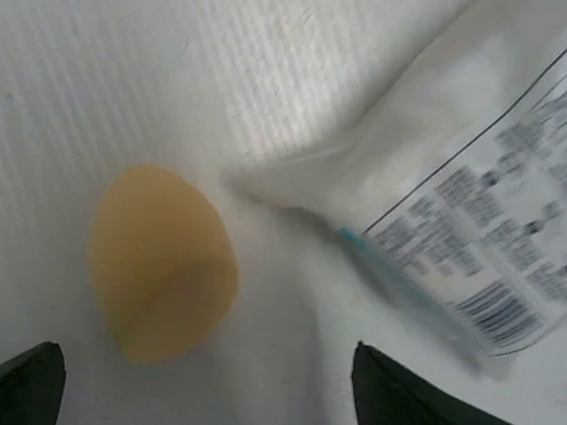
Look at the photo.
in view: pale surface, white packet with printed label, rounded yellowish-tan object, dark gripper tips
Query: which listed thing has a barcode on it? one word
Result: packet
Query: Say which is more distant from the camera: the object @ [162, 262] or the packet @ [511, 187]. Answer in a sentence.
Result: Of the two, the object @ [162, 262] and the packet @ [511, 187], the farther is the object @ [162, 262].
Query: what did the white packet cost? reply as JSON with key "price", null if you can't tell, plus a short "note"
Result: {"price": null, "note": "can't tell the cost from the photo"}
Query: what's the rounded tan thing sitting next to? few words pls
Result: a white packet
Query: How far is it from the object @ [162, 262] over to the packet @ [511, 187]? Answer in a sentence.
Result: Measured in 3D, the distance from the object @ [162, 262] to the packet @ [511, 187] is 0.10 m.
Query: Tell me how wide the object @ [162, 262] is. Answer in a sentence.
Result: Side to side, the width of the object @ [162, 262] is about 0.04 m.
